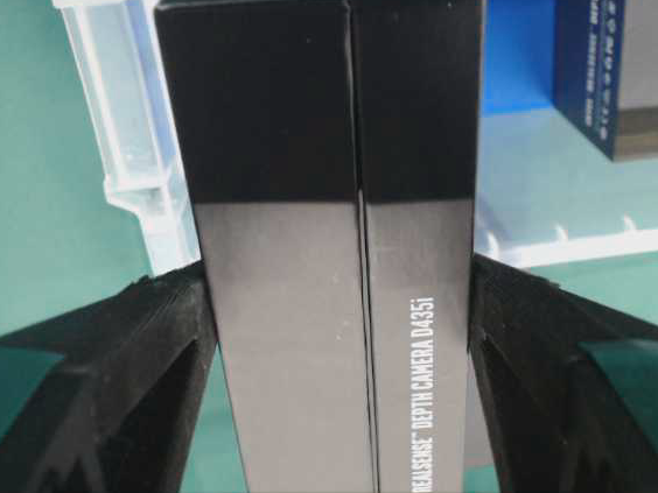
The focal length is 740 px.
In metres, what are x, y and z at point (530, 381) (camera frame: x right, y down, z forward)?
(0.032, 0.021, 0.117)

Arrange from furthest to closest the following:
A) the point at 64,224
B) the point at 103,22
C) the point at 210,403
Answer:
the point at 210,403, the point at 64,224, the point at 103,22

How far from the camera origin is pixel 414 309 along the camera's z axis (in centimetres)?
15.2

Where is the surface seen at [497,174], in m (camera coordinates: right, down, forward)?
(0.089, -0.038, 0.392)

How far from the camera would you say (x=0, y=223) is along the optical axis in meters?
0.46

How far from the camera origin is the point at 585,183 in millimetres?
372

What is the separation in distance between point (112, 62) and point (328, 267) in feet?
0.52

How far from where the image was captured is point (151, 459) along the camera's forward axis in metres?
0.13

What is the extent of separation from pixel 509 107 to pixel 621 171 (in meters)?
0.09

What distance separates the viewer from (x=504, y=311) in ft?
0.42

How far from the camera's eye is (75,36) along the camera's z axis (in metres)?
0.26

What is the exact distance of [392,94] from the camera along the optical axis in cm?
12.6

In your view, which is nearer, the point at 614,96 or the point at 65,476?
the point at 65,476

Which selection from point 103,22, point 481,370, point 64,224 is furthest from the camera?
point 64,224

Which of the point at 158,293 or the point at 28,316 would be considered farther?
the point at 28,316

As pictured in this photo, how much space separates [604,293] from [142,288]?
0.46m

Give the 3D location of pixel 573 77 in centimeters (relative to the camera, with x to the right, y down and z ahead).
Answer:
(13.0, -9.0, 39.5)

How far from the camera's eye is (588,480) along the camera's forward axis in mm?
95

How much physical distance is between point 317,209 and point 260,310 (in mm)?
27

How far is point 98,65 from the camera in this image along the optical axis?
267 mm

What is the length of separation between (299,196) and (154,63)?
16.9 centimetres

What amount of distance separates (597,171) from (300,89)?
0.951ft

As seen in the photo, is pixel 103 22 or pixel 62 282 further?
pixel 62 282
